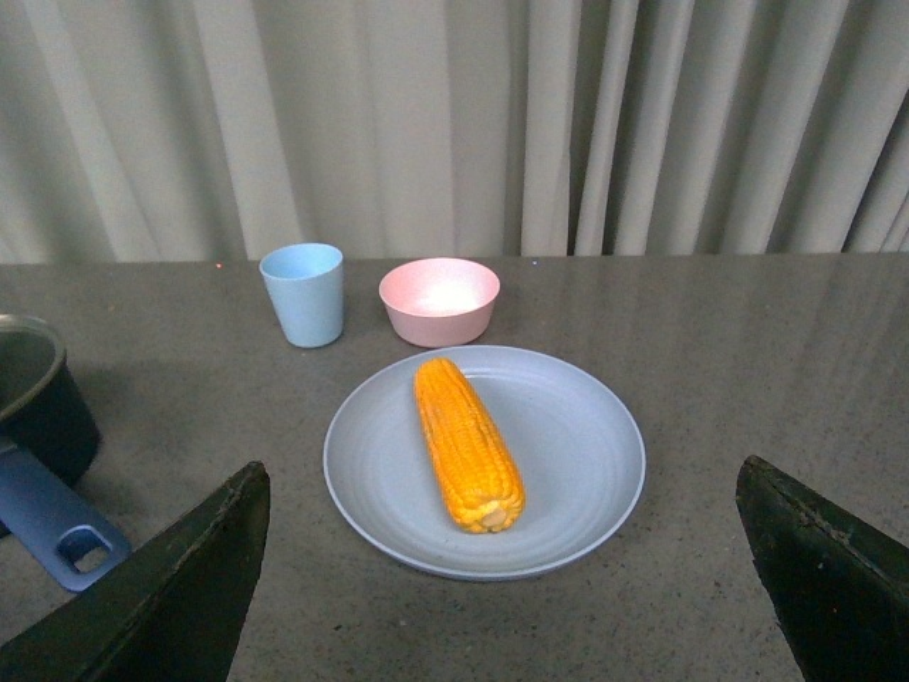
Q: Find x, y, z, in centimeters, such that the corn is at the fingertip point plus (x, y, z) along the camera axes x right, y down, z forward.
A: (0.1, 4.0, 27.3)
